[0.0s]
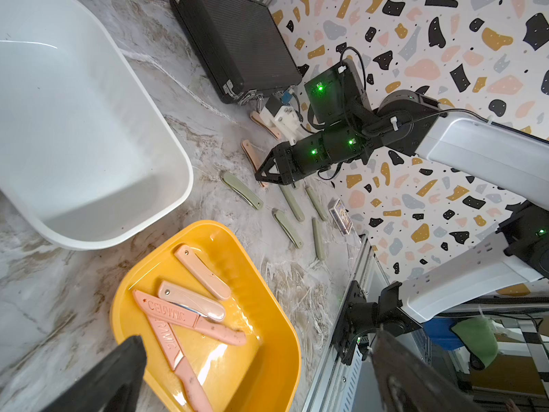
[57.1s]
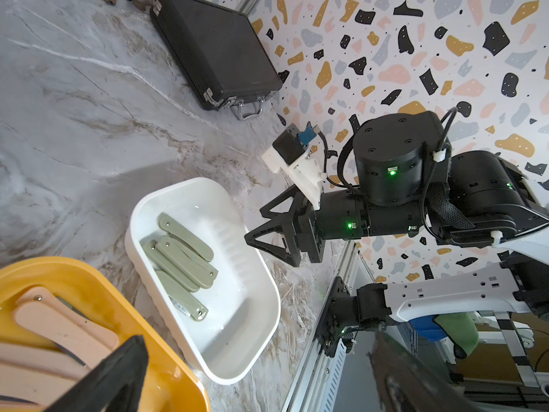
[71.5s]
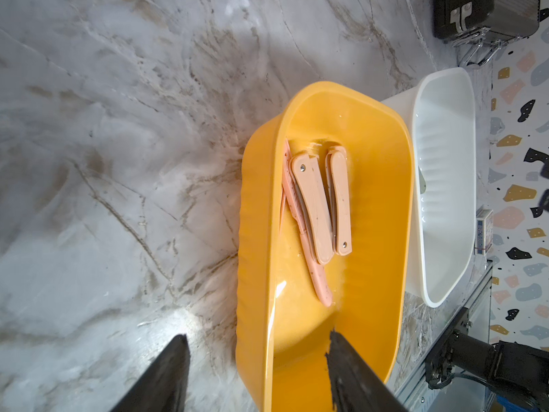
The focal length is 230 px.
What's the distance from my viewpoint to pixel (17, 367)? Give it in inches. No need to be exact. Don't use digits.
four inches
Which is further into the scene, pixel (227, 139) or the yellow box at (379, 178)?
the yellow box at (379, 178)
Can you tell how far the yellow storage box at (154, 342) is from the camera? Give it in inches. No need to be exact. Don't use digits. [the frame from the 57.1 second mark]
nine inches
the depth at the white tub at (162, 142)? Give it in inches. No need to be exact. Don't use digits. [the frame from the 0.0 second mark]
eleven inches
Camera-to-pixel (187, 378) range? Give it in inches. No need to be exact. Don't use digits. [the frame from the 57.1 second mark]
nine inches
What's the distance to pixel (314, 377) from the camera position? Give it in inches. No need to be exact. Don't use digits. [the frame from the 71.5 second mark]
nine inches
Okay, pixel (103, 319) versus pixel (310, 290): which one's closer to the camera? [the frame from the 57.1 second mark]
pixel (103, 319)
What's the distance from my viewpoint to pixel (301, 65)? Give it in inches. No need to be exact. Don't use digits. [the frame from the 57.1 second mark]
twenty-eight inches
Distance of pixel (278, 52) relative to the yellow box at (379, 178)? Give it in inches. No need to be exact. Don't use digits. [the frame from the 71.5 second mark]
six inches
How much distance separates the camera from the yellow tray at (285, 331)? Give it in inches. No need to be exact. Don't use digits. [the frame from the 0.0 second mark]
thirteen inches
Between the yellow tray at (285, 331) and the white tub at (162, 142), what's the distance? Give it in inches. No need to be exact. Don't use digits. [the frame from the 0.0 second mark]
eleven inches
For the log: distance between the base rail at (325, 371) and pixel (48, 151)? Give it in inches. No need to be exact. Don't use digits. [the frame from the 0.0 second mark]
twenty-one inches
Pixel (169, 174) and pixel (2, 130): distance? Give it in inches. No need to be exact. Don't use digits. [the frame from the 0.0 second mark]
six inches
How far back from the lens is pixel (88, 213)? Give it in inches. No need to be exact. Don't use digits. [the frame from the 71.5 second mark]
five inches
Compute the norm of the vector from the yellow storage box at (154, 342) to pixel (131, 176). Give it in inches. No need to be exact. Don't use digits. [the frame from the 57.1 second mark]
eight inches
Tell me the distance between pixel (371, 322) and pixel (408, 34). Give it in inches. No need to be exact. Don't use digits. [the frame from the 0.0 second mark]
twenty-four inches
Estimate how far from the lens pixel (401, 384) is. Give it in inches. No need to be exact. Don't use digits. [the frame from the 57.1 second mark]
three inches
